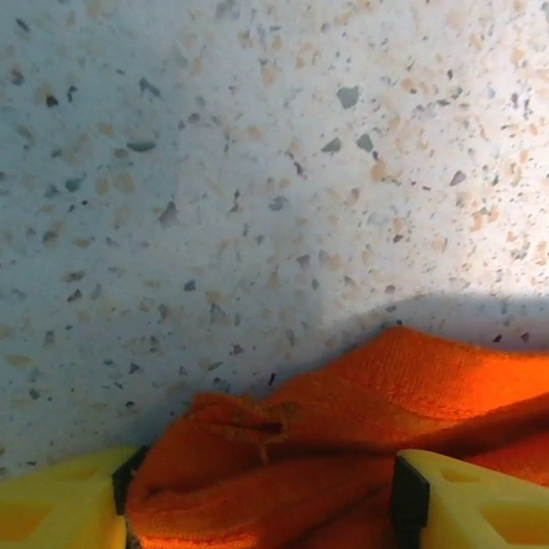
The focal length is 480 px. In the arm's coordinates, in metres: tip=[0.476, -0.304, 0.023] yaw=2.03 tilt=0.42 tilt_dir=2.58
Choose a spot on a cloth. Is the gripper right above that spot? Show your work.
Cloth: at (258, 496)
Where the gripper would land: (269, 473)
Offset right in the image: about -0.004 m
Offset up in the image: about 0.001 m
Image right, in the arm's axes = (cos(yaw), sin(yaw)) = (cos(2.03), sin(2.03)) = (-0.443, 0.896)
Image up, in the arm's axes = (-sin(yaw), cos(yaw)) = (-0.896, -0.443)
Move = offset right * image right + offset up * image up = -0.004 * (-0.443, 0.896) + 0.001 * (-0.896, -0.443) = (0.001, -0.004) m
Target = tip + move = (0.476, -0.304) + (0.001, -0.004) = (0.477, -0.308) m
Distance to move = sqrt(0.001^2 + (-0.004)^2) = 0.004 m
Lined up (within 0.02 m)? 0.004 < 0.02, so yes
